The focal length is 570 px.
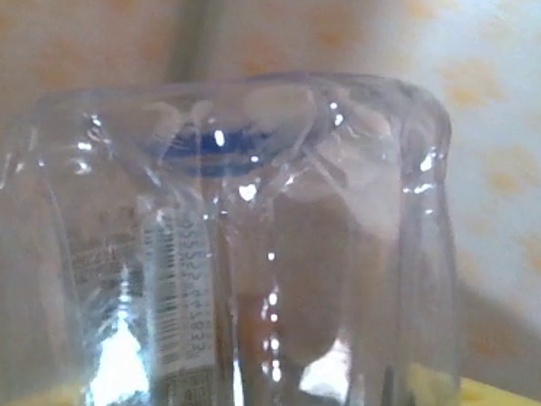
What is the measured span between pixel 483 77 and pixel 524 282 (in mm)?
215

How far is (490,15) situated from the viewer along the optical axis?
1.667 feet

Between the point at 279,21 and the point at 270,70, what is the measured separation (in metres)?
0.05

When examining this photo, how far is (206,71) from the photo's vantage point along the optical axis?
0.65 metres

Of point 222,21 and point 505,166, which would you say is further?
point 222,21

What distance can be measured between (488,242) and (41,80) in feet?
1.50

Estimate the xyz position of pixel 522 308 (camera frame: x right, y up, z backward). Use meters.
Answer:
(0.262, -0.109, -0.604)

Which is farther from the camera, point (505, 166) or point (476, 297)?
point (476, 297)

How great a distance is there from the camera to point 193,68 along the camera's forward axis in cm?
64.4

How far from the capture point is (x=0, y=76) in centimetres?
42.9

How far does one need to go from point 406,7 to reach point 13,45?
0.35 m

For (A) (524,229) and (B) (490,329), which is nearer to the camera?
(A) (524,229)

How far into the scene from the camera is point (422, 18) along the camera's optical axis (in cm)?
53.3

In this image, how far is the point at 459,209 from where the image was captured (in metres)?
0.59

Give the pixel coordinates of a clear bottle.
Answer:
[228, 312]

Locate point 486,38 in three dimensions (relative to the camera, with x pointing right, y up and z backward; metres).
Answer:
(0.195, 0.149, -0.517)

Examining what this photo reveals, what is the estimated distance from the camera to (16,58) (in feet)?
1.43

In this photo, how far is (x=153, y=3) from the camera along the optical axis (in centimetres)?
55.6
